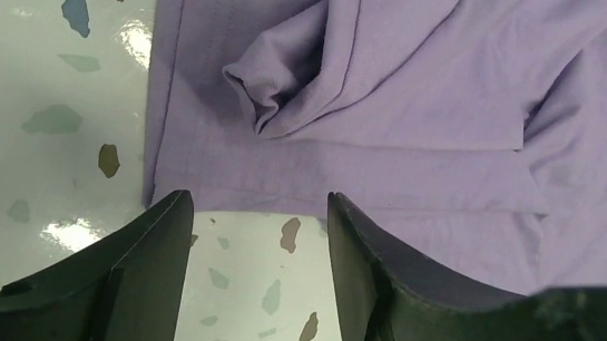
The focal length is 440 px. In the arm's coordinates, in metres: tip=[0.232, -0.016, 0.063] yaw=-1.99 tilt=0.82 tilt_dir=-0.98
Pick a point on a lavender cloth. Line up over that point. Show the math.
Lavender cloth: at (345, 49)
Spot straight below the gripper: (201, 163)
Error right in the picture ≈ 0.040 m
Error up in the picture ≈ 0.051 m
Picture right, in the arm's axes = (cos(yaw), sin(yaw)) = (cos(-1.99), sin(-1.99)) = (-0.407, -0.913)
Picture up, in the arm's axes = (-sin(yaw), cos(yaw)) = (0.913, -0.407)
Move = error right × picture right + error up × picture up = 0.040 × (-0.407, -0.913) + 0.051 × (0.913, -0.407) = (0.030, -0.057) m
Target = tip + move = (0.232, -0.016) + (0.030, -0.057) = (0.262, -0.073) m
Length of the move = √(0.030² + (-0.057)²) = 0.064 m
Lined up before the move (within 0.02 m)? 0.064 ≥ 0.02, so no
